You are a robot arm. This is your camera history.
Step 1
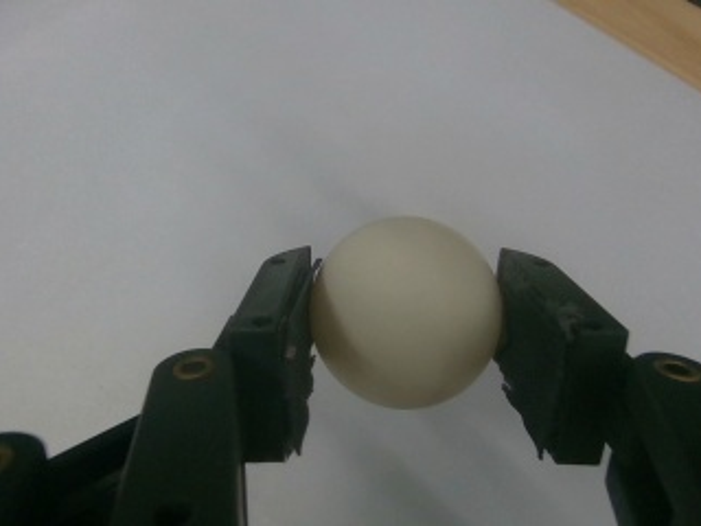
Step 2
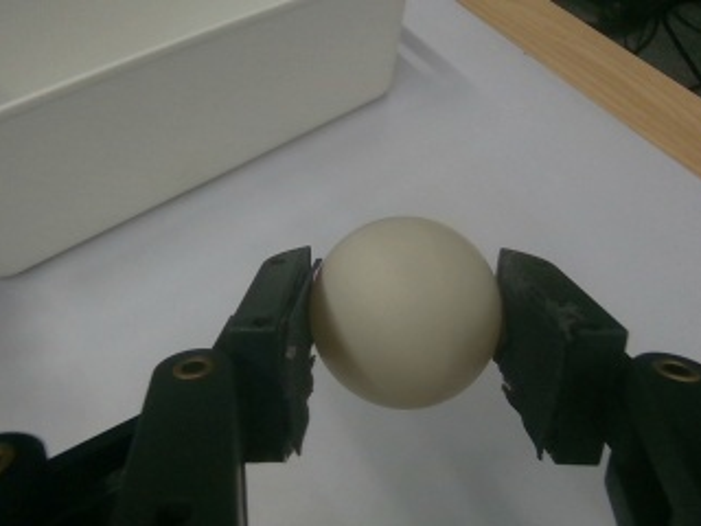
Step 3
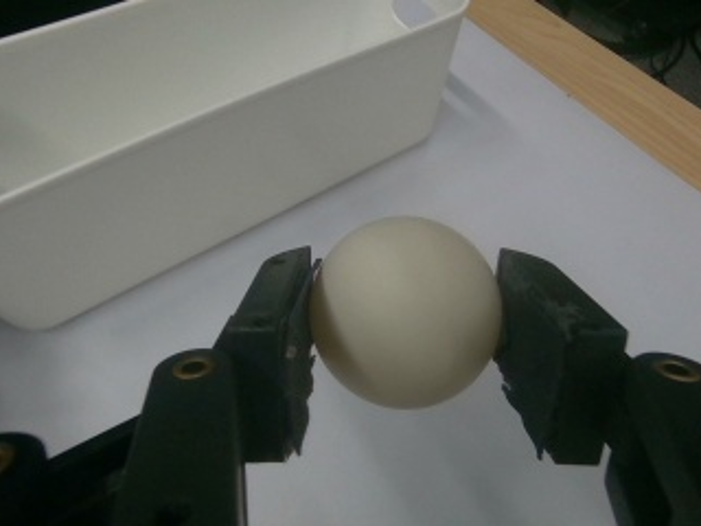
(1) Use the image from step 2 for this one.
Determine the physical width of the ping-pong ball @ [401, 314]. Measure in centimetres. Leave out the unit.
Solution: 3.7
